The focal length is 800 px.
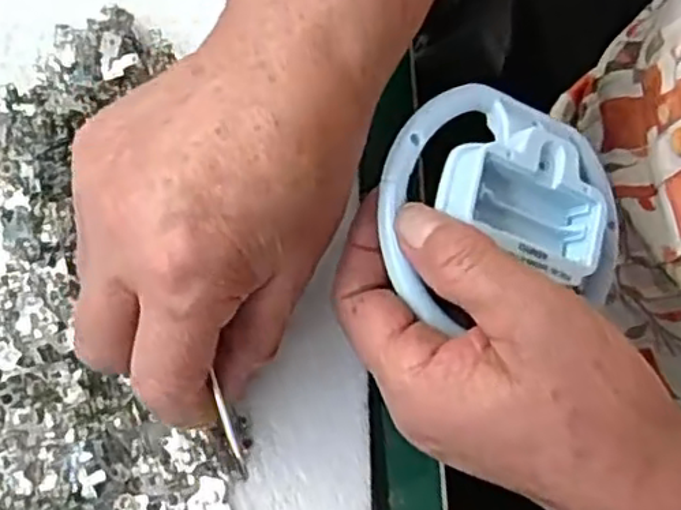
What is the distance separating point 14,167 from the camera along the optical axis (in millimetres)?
333

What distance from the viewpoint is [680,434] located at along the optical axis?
24.0 centimetres

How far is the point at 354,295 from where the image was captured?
271mm

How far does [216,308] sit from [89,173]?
0.06 meters

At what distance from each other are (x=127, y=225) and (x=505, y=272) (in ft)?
0.37

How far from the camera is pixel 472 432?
249 millimetres

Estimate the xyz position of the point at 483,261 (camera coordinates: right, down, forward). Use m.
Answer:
(0.044, 0.002, 0.246)

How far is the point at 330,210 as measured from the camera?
0.840ft

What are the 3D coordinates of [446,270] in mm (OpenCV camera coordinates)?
(33, 5, 248)

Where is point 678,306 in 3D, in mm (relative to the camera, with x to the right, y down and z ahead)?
(166, 25, 389)

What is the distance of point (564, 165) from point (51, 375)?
0.20 meters

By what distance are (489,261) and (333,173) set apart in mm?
56

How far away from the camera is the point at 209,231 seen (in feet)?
0.76

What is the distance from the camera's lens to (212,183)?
235 millimetres

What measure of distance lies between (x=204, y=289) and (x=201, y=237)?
0.049ft

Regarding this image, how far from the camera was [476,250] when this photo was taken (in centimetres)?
24.8

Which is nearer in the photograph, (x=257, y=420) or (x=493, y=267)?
(x=493, y=267)

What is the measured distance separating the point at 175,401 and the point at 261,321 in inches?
1.62

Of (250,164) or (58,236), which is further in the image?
(58,236)

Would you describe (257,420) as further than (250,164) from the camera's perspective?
Yes

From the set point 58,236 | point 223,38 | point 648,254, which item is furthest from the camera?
point 648,254

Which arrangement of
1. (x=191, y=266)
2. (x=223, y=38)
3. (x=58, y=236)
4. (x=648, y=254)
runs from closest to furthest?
(x=191, y=266) → (x=223, y=38) → (x=58, y=236) → (x=648, y=254)

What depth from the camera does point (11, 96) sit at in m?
0.34
